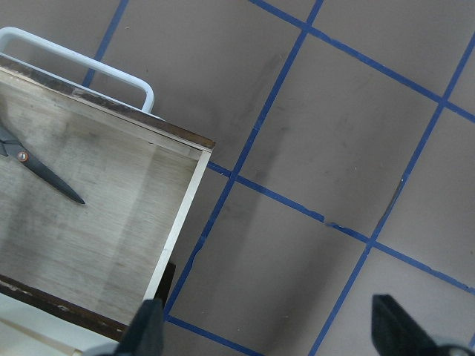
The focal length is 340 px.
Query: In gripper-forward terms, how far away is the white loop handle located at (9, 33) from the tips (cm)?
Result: approximately 20.0 cm
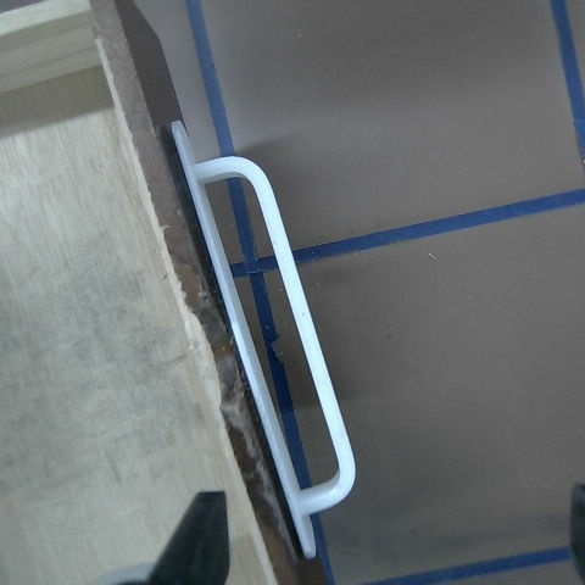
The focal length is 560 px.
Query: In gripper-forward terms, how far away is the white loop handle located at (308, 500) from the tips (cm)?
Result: approximately 9.7 cm
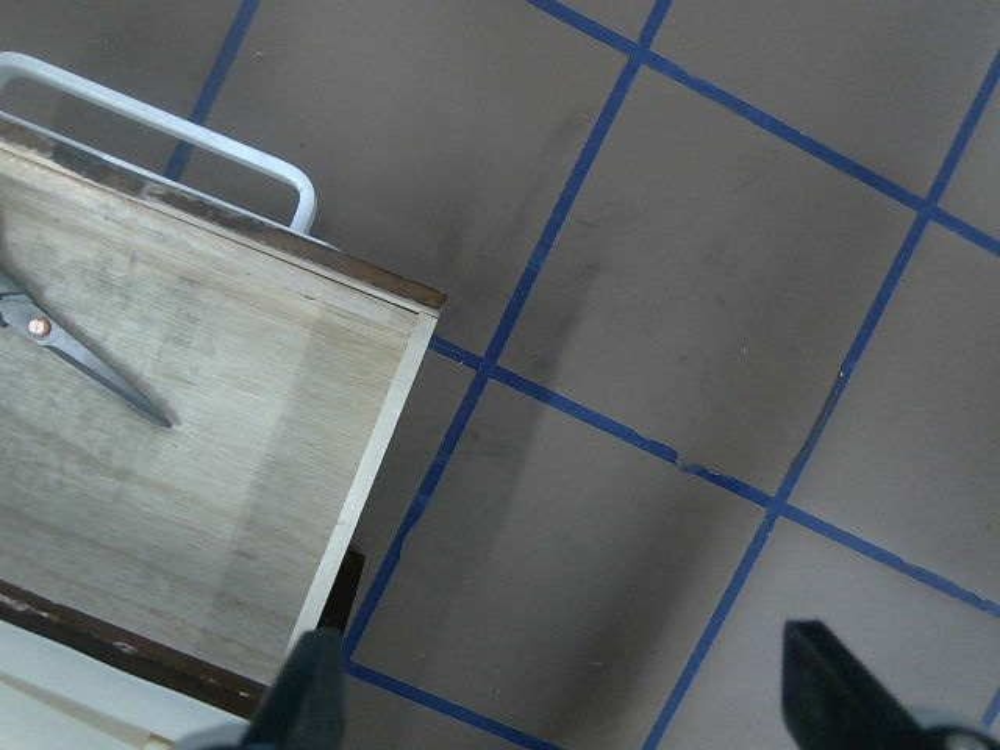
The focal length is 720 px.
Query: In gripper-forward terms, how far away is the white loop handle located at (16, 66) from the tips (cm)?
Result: approximately 19.6 cm
